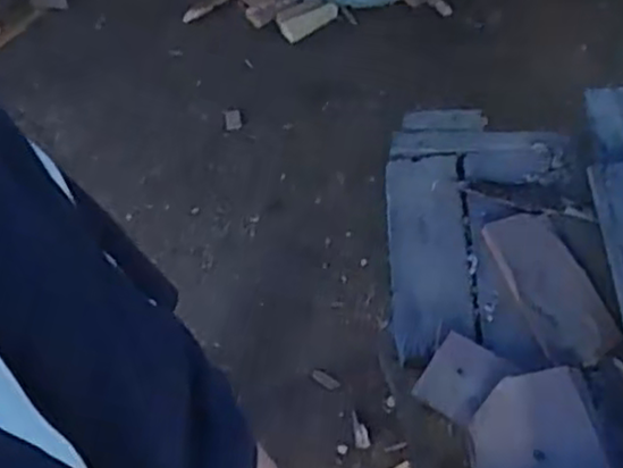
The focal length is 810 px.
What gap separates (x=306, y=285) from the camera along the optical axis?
4.440 feet

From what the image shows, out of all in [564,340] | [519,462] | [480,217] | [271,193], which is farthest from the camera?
[271,193]

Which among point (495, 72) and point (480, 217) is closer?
point (480, 217)

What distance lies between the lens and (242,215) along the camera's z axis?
56.34 inches

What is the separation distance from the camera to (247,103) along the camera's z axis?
1.572m

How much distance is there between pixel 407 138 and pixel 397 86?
35.51 inches

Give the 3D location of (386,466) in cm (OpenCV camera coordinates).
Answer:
(10.6, 32.4, 115.5)

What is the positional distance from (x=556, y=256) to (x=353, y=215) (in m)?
0.797

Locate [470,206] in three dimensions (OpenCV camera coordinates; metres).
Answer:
(0.130, -0.023, 0.661)

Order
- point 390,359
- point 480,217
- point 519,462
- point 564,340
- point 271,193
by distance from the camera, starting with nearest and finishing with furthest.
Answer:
point 519,462 → point 564,340 → point 480,217 → point 390,359 → point 271,193

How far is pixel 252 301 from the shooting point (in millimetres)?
1370

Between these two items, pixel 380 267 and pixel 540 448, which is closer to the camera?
pixel 540 448

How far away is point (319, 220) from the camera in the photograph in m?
1.409

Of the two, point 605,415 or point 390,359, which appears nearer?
point 605,415

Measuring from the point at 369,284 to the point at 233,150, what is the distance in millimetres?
402

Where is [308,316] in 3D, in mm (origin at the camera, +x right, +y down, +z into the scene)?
(-5, 132, 1330)

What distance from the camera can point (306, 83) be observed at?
5.191 ft

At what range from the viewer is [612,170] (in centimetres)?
58.6

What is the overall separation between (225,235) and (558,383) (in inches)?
37.70

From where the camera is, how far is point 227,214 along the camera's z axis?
1.448 m

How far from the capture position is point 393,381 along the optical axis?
1212 millimetres

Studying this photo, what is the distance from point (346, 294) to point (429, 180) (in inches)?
26.14

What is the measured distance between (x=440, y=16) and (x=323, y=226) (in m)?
0.611
